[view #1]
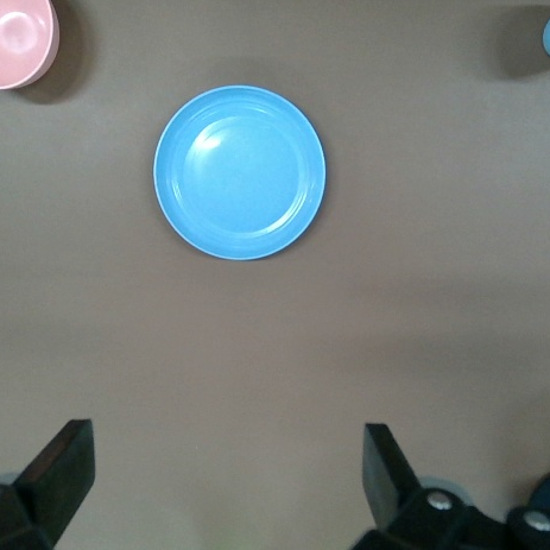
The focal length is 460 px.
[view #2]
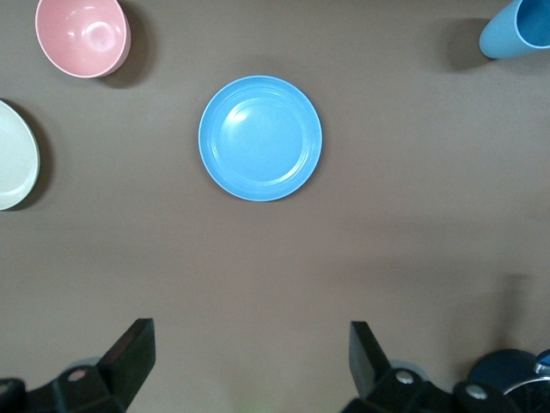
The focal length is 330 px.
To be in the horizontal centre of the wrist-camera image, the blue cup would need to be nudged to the left.
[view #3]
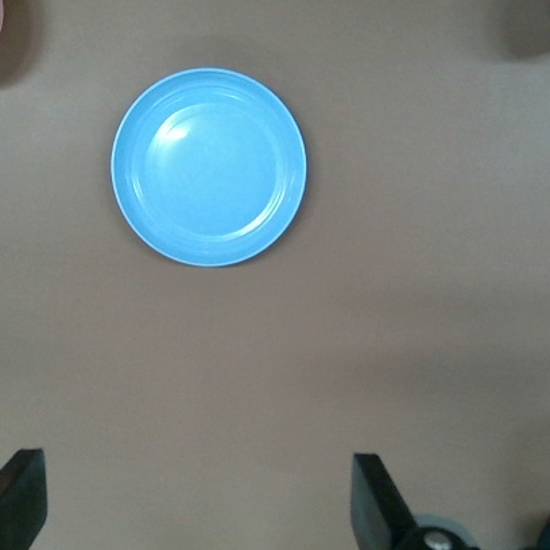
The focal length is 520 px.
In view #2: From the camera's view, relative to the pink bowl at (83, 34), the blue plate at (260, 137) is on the right.
